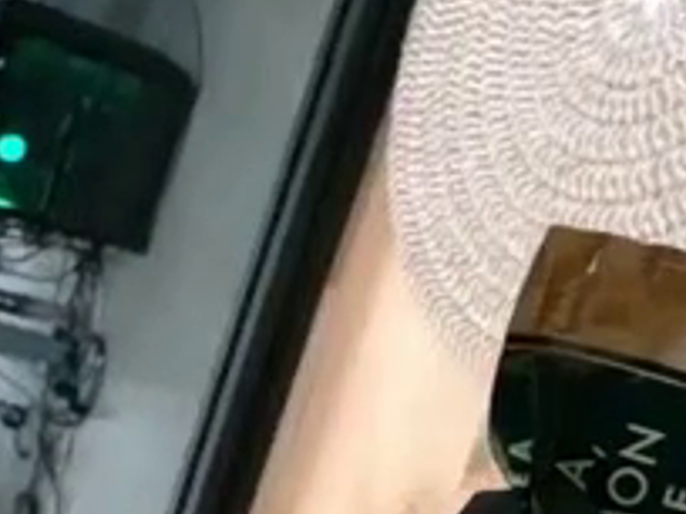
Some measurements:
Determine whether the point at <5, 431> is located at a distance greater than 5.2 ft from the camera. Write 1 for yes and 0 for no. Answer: 1
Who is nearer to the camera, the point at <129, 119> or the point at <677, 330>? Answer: point at <677, 330>
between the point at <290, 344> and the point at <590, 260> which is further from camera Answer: point at <290, 344>
